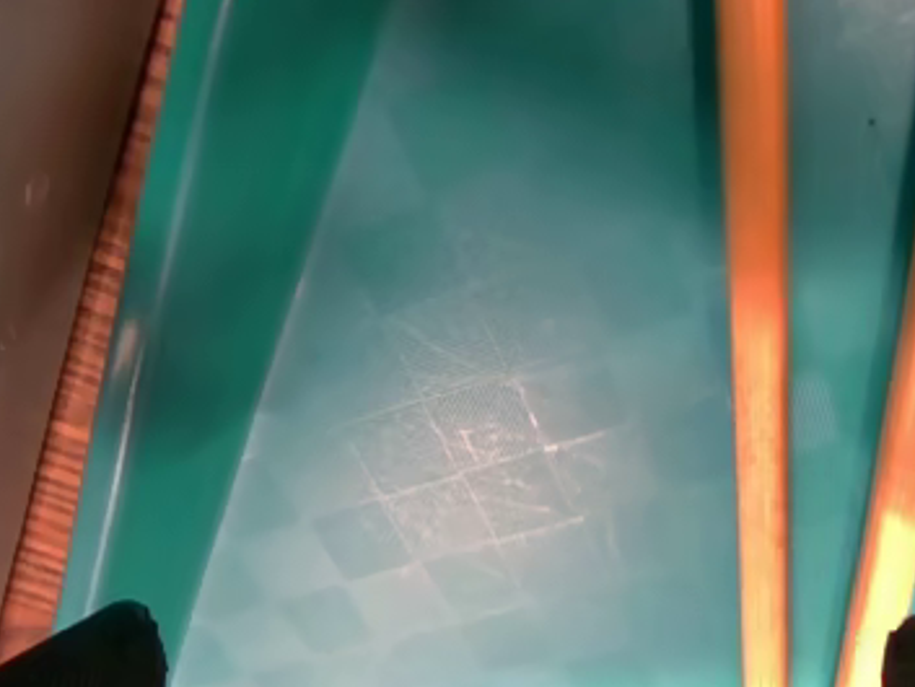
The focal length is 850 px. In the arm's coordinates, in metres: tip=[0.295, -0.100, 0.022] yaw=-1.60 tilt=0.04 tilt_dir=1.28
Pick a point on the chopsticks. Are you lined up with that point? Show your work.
Chopsticks: pixel (755, 351)
Going straight down, the gripper lands at: (527, 508)
Offset right in the picture ≈ 0.028 m
Offset up in the picture ≈ 0.027 m
Picture right, in the arm's axes = (cos(yaw), sin(yaw)) = (cos(-1.60), sin(-1.60)) = (-0.029, -1.000)
Picture up, in the arm's axes = (-sin(yaw), cos(yaw)) = (1.000, -0.029)
Move = offset right * picture right + offset up * picture up = 0.028 * (-0.029, -1.000) + 0.027 * (1.000, -0.029) = (0.026, -0.029) m
New position = tip + move = (0.295, -0.100) + (0.026, -0.029) = (0.321, -0.129) m
Distance to move = sqrt(0.026^2 + (-0.029)^2) = 0.039 m
Lined up (within 0.02 m)? 0.039 >= 0.02, so no
